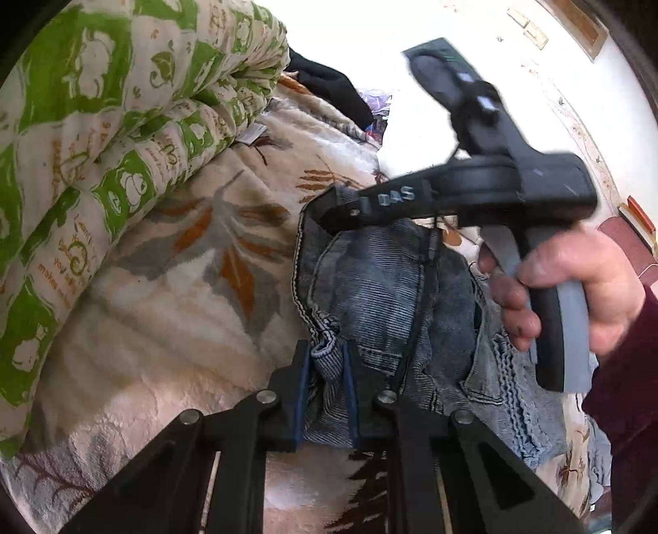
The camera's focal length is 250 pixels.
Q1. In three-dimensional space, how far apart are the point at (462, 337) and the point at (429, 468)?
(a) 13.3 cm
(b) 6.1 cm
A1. (a) 13.3 cm

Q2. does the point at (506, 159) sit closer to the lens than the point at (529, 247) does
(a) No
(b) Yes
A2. (b) Yes

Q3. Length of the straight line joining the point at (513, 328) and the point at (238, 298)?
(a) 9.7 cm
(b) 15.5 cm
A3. (b) 15.5 cm

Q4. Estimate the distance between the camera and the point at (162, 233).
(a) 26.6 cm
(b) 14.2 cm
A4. (b) 14.2 cm

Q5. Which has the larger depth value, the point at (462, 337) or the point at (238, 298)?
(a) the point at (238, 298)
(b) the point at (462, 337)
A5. (b) the point at (462, 337)

